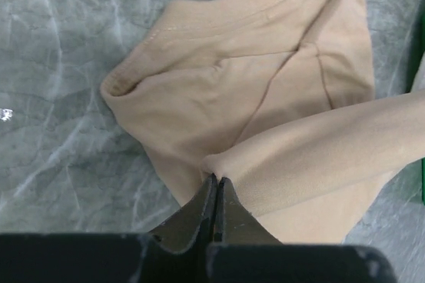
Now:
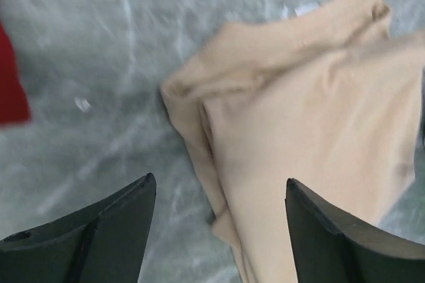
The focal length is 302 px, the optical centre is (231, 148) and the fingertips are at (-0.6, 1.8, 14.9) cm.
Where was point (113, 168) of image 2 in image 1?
[55, 180]
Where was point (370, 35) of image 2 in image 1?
[344, 1]
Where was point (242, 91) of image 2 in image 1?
[203, 79]
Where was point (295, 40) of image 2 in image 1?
[258, 14]
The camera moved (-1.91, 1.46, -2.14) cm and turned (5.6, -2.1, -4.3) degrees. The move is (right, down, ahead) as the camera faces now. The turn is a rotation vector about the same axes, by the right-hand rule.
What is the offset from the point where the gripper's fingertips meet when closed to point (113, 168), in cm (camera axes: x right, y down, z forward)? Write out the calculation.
Match in image 1: (55, 180)
Lens distortion: small
Without the rotation = (55, 180) rotated by (-5.6, 2.1, 4.3) degrees = (64, 196)
Shift in x = 64 − 113 = -49 px
Pixels from centre = 64 − 231 = -167 px
Depth = (focal length × move right − pixels from centre × move ahead) / shift = (302 × (-1.91) − (-167) × (-2.14)) / (-49) = (-576.82 − 357.38) / (-49) = -934.2 / (-49) = 19.1 cm
Right of the camera = (x − centre x) × depth / focal length = (113 − 231) × 19.1 / 302 = -7.5 cm
Down from the camera = (y − centre y) × depth / focal length = (168 − 148) × 19.1 / 302 = 1.3 cm
From the fingertips = (right, down, depth) − fingertips = (-7.5, 1.3, 19.1) − (-0.6, 1.8, 14.9) = (-6.9, -0.5, 4.2) cm
Would the fingertips close on that exact spot? no
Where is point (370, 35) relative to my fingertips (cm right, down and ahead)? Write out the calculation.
Match in image 1: (344, 1)
Lens distortion: small
Without the rotation = (344, 1) rotated by (-5.6, 2.1, 4.3) degrees = (361, 43)
Shift in x = 361 − 370 = -9 px, too small to triangulate
Depth ≈ 30.0 cm
Right of the camera = (x − centre x) × depth / focal length = (370 − 231) × 30.0 / 302 = 13.8 cm
Down from the camera = (y − centre y) × depth / focal length = (35 − 148) × 30.0 / 302 = -11.2 cm
From the fingertips = (right, down, depth) − fingertips = (13.8, -11.2, 30.0) − (-0.6, 1.8, 14.9) = (14.4, -13.0, 15.1) cm
Would the fingertips close on that exact spot? no
